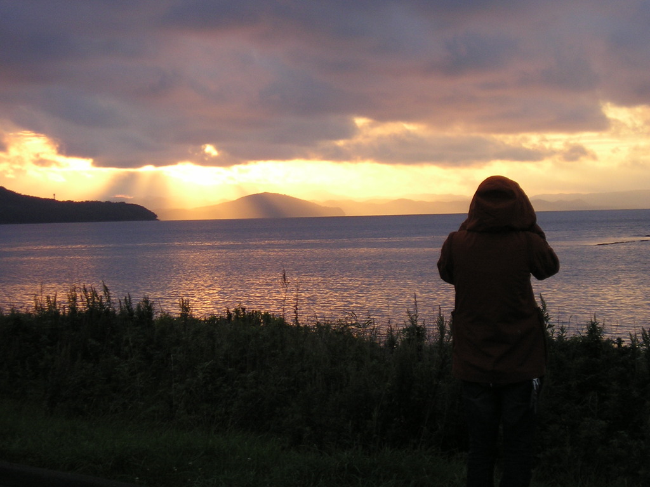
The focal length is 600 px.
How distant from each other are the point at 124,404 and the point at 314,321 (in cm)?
1231

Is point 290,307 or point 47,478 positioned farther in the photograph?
point 290,307

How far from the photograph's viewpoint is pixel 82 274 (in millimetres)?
54750

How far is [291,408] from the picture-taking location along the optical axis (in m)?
6.36

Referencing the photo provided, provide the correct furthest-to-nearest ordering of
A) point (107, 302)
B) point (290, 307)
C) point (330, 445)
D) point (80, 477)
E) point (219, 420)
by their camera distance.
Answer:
point (290, 307)
point (107, 302)
point (219, 420)
point (330, 445)
point (80, 477)

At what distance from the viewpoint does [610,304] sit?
2819cm

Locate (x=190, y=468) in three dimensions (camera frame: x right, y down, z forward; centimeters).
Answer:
(-108, 180, 482)

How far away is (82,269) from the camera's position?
200 feet

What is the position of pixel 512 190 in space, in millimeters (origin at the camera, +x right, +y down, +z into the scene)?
(1092, -309, 3516)

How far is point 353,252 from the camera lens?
7850 centimetres

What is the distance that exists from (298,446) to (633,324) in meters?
19.7

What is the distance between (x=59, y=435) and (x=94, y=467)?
1.12 metres

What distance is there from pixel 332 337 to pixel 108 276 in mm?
46638

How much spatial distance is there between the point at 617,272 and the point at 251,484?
44146mm

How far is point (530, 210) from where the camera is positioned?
3.59m

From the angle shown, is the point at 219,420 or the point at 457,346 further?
the point at 219,420

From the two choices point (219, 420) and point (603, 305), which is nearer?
point (219, 420)

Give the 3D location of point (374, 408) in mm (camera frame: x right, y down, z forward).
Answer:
(479, 1609, 5875)

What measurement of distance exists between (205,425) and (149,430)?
23.8 inches

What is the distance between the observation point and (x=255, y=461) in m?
4.89

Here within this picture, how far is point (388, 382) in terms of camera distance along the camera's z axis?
6.13m

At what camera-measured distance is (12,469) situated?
4715 millimetres

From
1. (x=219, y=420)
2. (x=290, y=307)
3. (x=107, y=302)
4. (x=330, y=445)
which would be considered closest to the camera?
(x=330, y=445)
